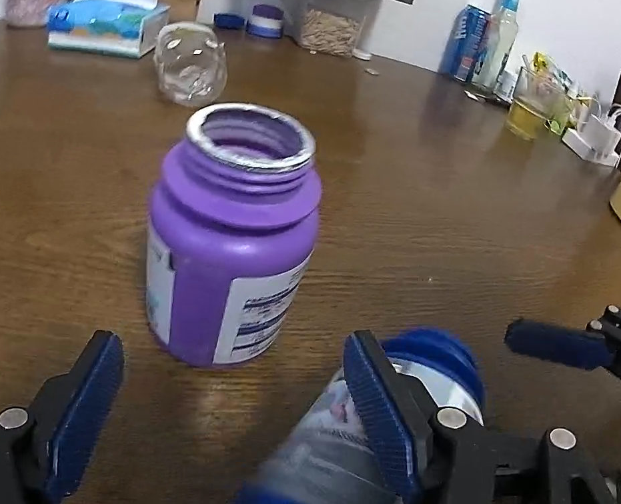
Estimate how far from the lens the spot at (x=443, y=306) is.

245 millimeters

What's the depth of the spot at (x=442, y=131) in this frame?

485 millimeters

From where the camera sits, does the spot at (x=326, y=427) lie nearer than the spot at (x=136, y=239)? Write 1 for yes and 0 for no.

1

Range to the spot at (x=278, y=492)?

97 millimeters

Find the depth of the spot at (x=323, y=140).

366 millimeters

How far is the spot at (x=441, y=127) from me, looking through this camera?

497 millimeters

